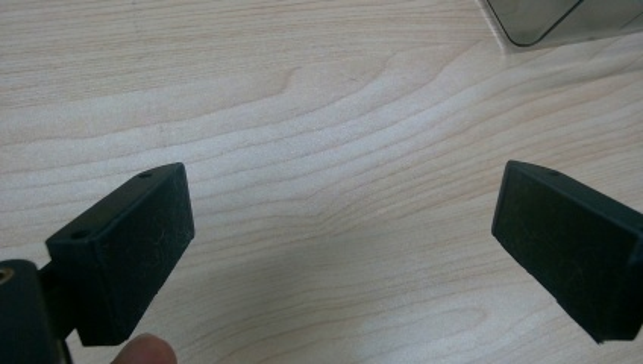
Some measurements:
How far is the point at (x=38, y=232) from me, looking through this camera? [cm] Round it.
12
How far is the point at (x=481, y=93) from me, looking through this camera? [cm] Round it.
18
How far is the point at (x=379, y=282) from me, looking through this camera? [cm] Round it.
14
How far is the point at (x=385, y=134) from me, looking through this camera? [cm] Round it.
16
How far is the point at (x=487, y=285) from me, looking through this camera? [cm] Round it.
14
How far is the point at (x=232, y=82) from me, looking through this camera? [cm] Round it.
16
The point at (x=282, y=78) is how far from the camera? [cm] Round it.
16
